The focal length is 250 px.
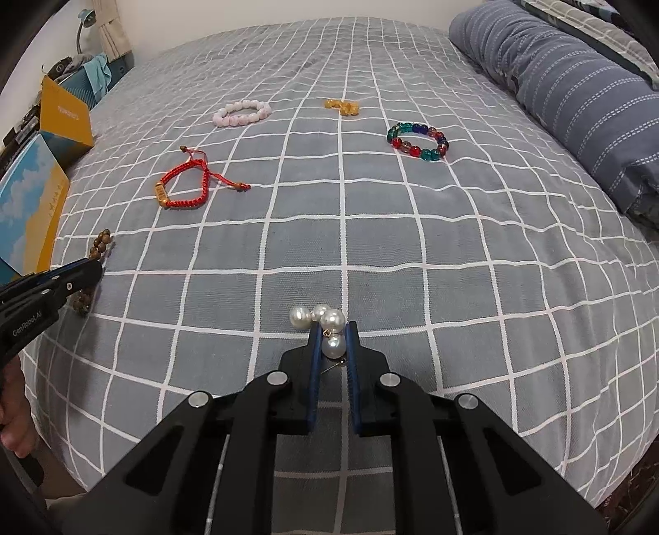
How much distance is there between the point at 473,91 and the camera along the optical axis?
352 millimetres

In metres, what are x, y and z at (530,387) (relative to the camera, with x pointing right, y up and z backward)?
(0.114, -0.070, -0.104)

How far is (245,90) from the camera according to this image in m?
0.318

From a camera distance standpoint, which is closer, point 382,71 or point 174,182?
point 174,182

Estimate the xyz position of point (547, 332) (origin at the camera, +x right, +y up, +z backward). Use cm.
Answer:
(13.9, -4.3, -12.0)

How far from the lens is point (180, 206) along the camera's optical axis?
0.549 ft

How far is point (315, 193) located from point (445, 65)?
629 mm

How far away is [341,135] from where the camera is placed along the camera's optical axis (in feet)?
0.705

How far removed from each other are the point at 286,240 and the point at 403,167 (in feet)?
0.374

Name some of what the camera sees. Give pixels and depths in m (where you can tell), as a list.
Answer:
- striped pillow [577,103]
- pearl earrings [325,324]: 0.118 m
- multicoloured bead bracelet [418,140]

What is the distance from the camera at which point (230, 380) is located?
112 millimetres

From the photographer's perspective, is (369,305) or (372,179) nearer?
(369,305)

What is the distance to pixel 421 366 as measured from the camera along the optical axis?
11.8 cm

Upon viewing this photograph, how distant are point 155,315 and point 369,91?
1.213ft

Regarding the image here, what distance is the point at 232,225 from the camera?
0.159m

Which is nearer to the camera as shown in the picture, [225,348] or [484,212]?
[225,348]

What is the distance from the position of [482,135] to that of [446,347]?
24.6 cm

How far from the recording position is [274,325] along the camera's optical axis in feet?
0.421
